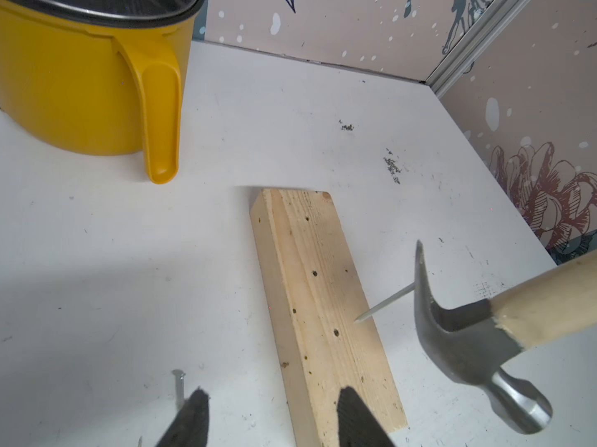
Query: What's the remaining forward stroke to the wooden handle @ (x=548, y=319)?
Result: 2.1 in
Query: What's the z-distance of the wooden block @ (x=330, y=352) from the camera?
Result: 8.4 in
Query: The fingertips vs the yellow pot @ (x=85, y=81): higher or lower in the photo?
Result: lower
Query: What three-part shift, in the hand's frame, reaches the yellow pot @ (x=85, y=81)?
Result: 4.9 in to the left, 3.7 in up and 5.9 in forward
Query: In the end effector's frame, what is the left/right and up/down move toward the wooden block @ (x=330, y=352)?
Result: 1.8 in to the right and 3.1 in down
